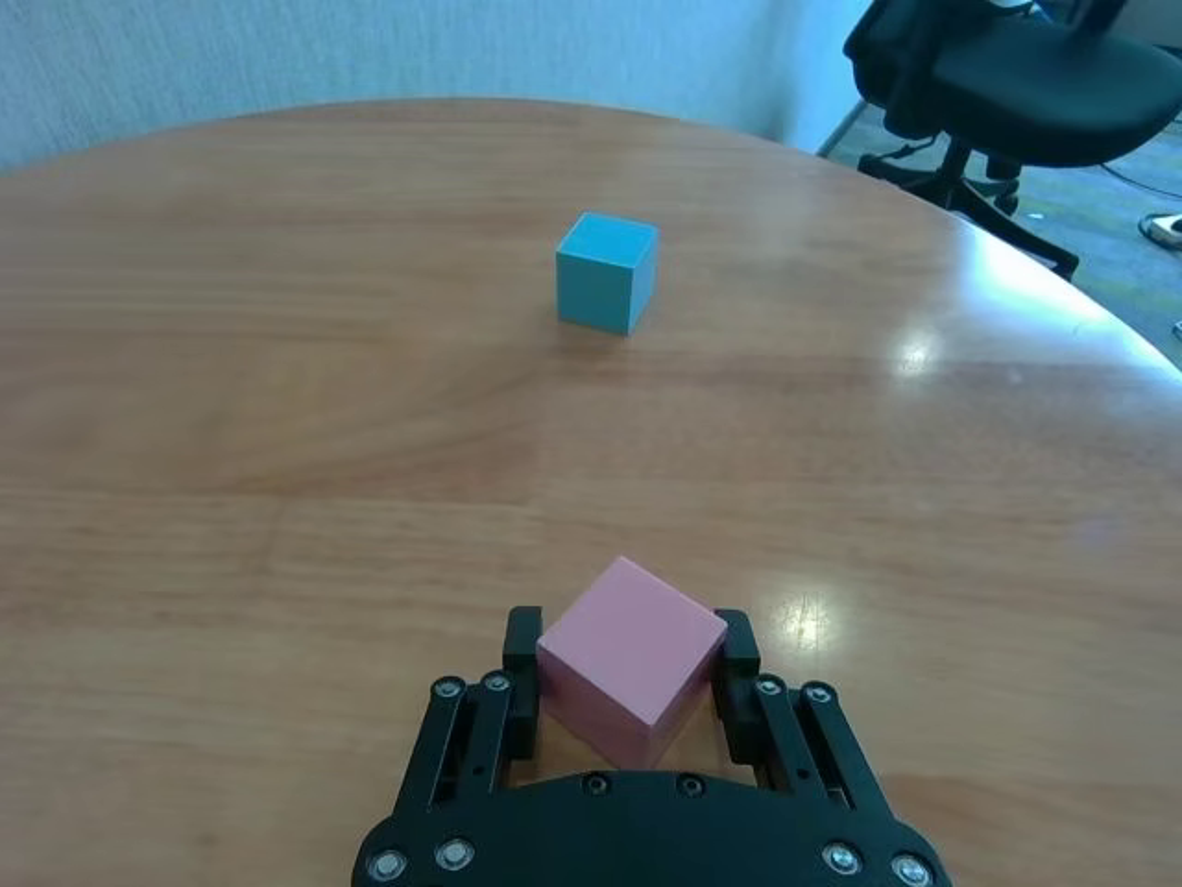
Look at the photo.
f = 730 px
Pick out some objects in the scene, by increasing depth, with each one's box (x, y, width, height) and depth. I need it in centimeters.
blue cube: [556, 213, 103, 123]; 25.7 cm
black office chair: [844, 0, 338, 279]; 122.3 cm

